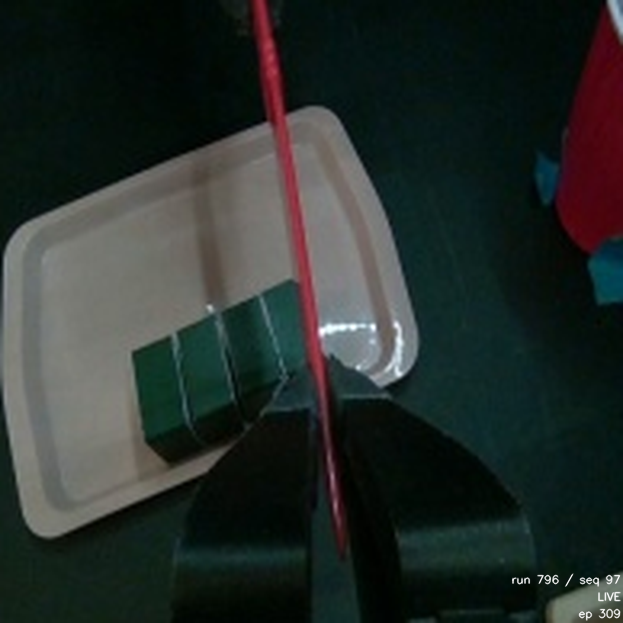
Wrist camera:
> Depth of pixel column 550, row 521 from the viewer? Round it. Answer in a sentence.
From the lens, pixel column 550, row 521 is about 24 cm away.
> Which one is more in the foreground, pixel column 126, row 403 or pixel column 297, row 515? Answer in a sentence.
In this photo, of pixel column 126, row 403 and pixel column 297, row 515, the one closer to the camera is pixel column 297, row 515.
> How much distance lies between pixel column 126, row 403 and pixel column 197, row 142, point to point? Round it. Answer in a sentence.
The direct distance between pixel column 126, row 403 and pixel column 197, row 142 works out to 14 cm.
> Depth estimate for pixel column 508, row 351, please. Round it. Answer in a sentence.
The camera depth at pixel column 508, row 351 is 28 cm.
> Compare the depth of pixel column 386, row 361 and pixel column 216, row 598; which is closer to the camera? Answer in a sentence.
Weighing pixel column 386, row 361 against pixel column 216, row 598 for camera distance, the nearer is pixel column 216, row 598.
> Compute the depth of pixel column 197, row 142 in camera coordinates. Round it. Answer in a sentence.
The z-distance from the camera to pixel column 197, row 142 is 34 cm.
